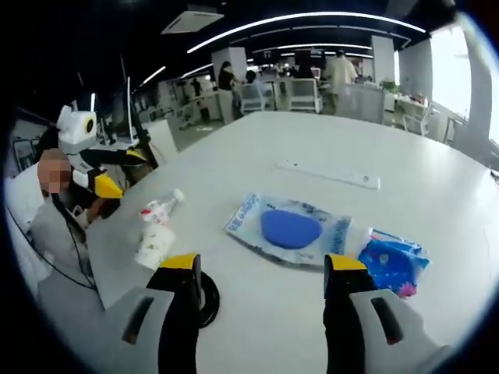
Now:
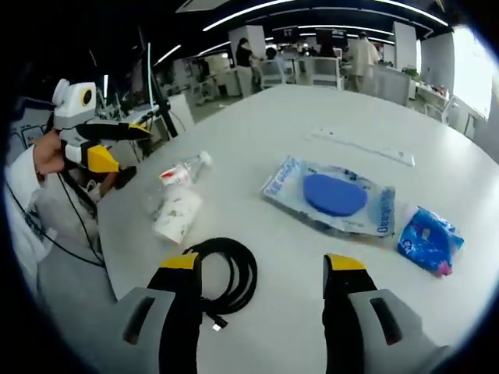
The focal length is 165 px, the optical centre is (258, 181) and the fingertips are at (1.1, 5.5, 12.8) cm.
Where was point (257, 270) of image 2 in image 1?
[219, 297]
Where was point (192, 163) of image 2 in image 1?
[167, 200]
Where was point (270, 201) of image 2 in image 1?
[232, 236]
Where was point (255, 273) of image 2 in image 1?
[218, 299]
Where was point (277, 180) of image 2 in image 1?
[238, 217]
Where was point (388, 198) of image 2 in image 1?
[342, 228]
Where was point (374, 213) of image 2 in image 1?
[327, 244]
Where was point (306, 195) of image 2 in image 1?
[263, 231]
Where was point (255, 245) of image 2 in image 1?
[218, 275]
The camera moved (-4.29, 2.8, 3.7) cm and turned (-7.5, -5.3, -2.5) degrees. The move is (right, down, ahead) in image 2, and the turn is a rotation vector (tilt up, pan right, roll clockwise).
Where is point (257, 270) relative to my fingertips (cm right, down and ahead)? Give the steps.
Same point in image 1: (219, 297)
Lens distortion: too large to triangulate
Estimated depth ~ 18.1 cm
Right of the camera ~ -0.2 cm
Down from the camera ~ 10.8 cm
Offset = (right, down, depth) - fingertips = (-0.2, 10.8, 18.1) - (1.1, 5.5, 12.8) = (-1.3, 5.3, 5.3) cm
Is that point where the fingertips would close? no
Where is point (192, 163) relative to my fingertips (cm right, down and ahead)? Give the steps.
Same point in image 1: (167, 200)
Lens distortion: too large to triangulate
Estimated depth ~ 31.8 cm
Right of the camera ~ -13.5 cm
Down from the camera ~ -3.8 cm
Offset = (right, down, depth) - fingertips = (-13.5, -3.8, 31.8) - (1.1, 5.5, 12.8) = (-14.6, -9.3, 19.0) cm
Is that point where the fingertips would close? no
